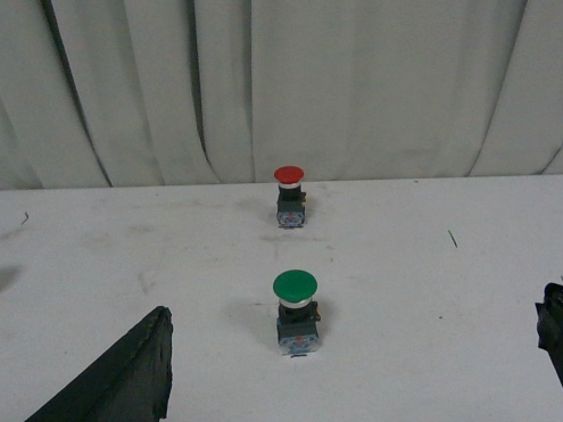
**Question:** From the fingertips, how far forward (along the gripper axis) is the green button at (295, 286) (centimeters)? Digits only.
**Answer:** 23.0

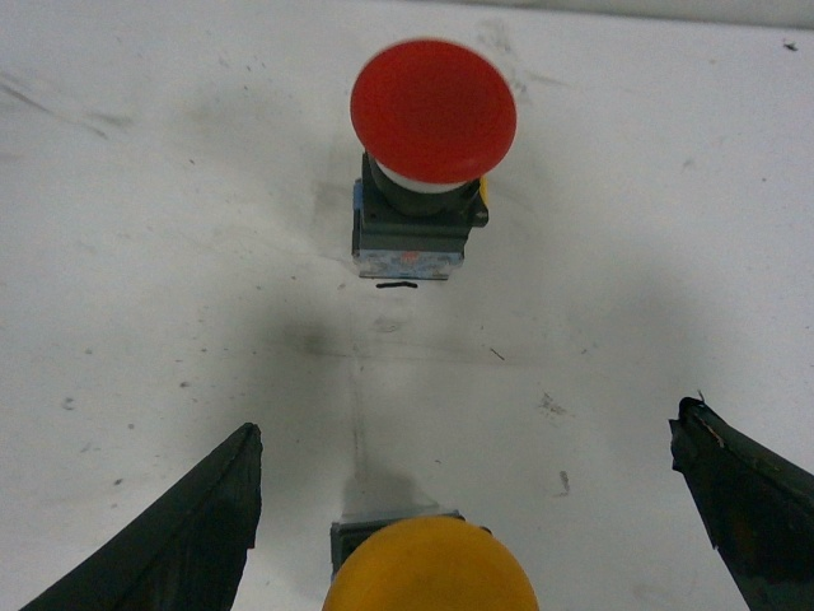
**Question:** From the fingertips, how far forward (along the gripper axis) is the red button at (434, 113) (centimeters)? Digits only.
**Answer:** 4.6

